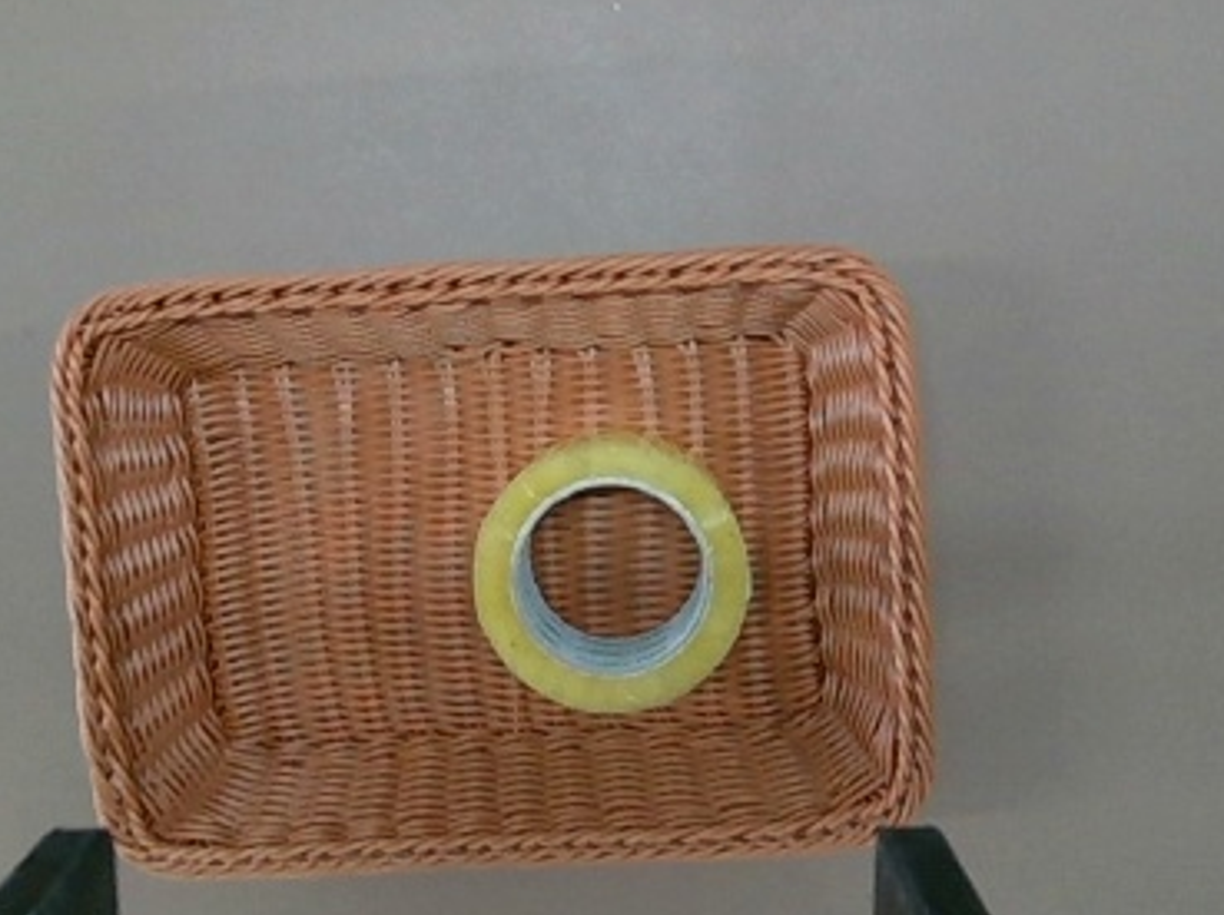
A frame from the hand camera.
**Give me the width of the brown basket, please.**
238 millimeters

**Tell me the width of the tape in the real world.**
109 millimeters

